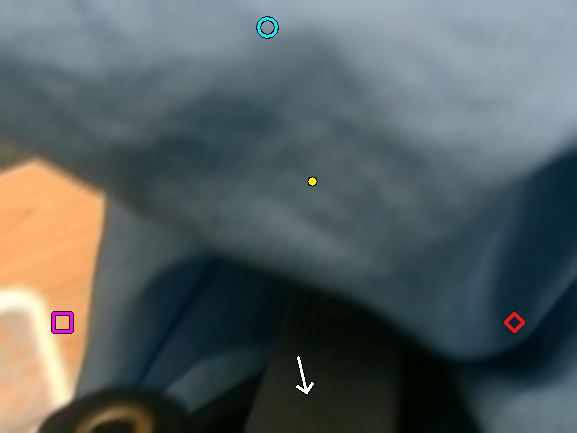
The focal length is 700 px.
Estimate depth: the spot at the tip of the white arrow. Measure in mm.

67 millimeters

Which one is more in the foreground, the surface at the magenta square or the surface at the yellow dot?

the surface at the yellow dot

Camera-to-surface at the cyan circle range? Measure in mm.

66 millimeters

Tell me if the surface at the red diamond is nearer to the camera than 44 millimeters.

no

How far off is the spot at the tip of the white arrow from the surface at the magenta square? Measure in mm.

336 millimeters

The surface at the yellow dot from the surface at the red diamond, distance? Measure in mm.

25 millimeters

